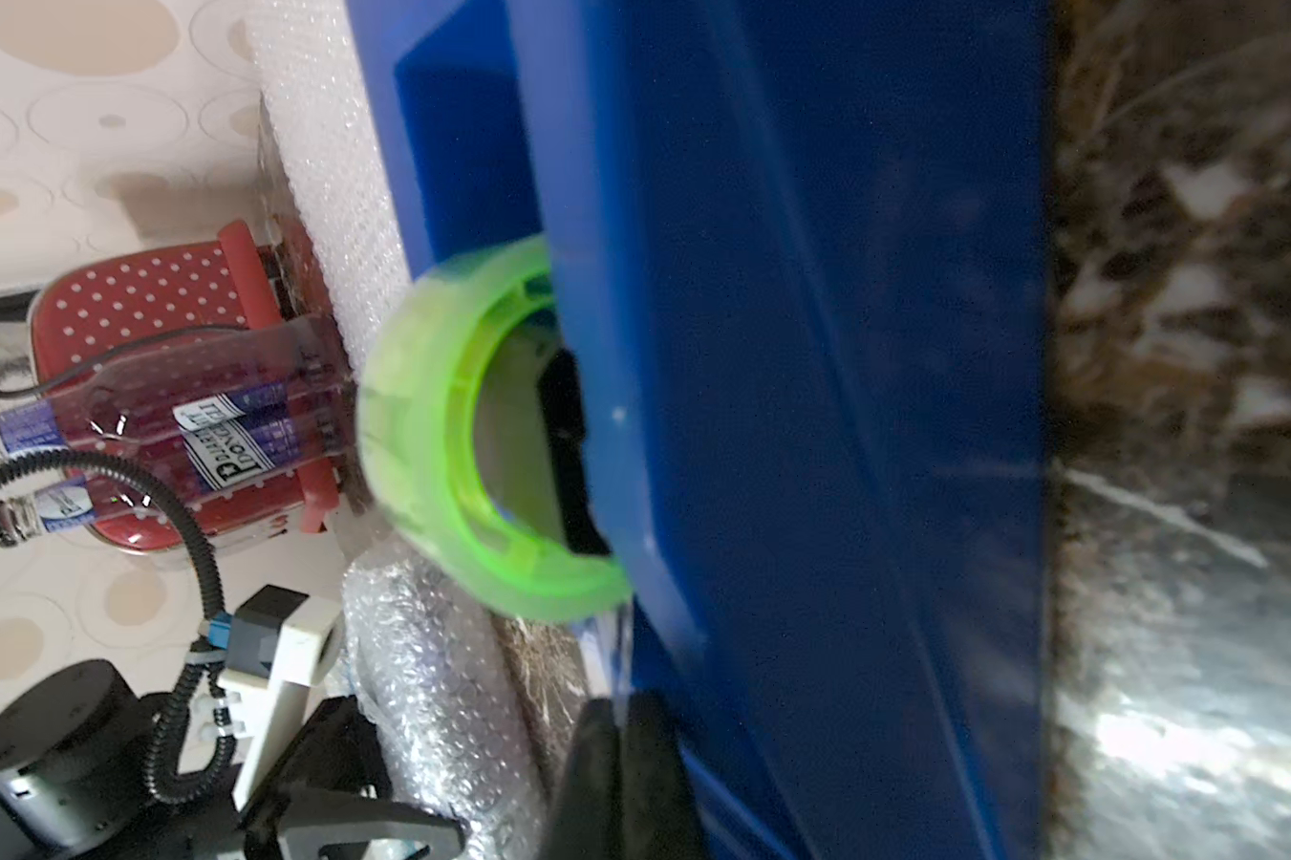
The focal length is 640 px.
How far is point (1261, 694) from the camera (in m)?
0.08
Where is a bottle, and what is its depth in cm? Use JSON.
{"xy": [208, 379], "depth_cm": 42.1}
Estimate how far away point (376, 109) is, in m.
0.08
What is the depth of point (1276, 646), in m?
0.08
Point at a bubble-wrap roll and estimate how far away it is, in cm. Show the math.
Location: (438, 694)
Edges: (386, 757), (520, 713)
Size in the image = sqrt((520 - 386)**2 + (757 - 713)**2) = 141 px
Real size ~ 6.5 cm
Depth = focal length * real size / size in the image = 640 * 6.5 / 141 = 29.5 cm
